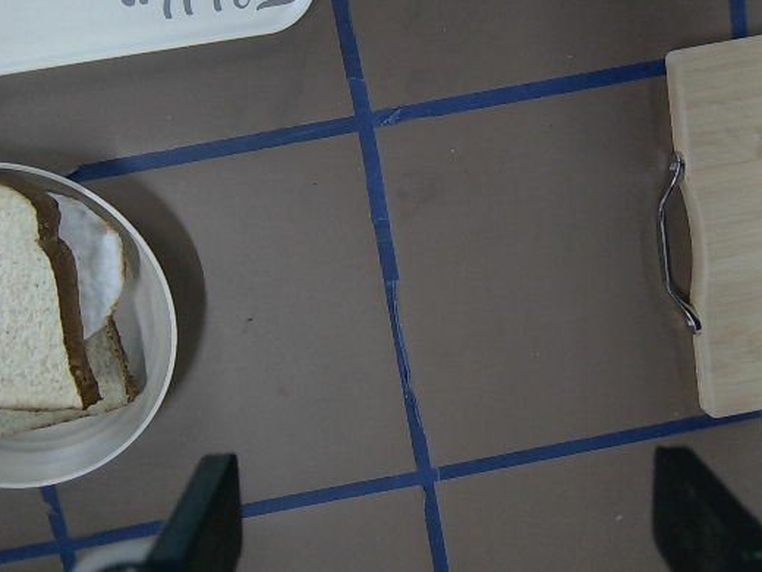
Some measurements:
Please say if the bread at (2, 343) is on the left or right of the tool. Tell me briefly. From what I can see, left.
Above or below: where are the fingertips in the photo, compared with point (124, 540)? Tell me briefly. The fingertips appear above point (124, 540) in the photo.
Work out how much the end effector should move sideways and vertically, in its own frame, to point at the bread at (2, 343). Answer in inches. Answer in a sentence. Move the gripper 9.2 in to the left and 1.5 in down.
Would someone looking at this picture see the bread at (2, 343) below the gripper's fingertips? No.
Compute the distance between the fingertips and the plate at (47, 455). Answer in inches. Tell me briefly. Looks like 14.2 in.
